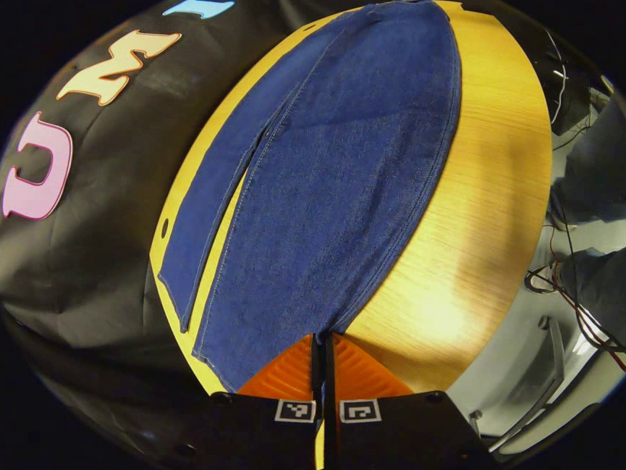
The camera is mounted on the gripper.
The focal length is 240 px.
> Would you say the point at (x=225, y=224) sits under 15 cm away from the camera? Write 1 for yes and 0 for no.
0
> Along the viewing direction, how far away is the point at (x=337, y=185)? In cm, please.
15.3
> I'd like the distance from the camera to the point at (x=391, y=352). In cm, please.
10.6
> Which is more close to camera, the point at (x=250, y=303) or the point at (x=414, y=80)?
point at (x=414, y=80)
> Where along the depth axis is the point at (x=409, y=98), counting from the camera? In cm, please.
12.9
> How far is the point at (x=391, y=101) from me, looking through this camera? In cm, please.
13.9
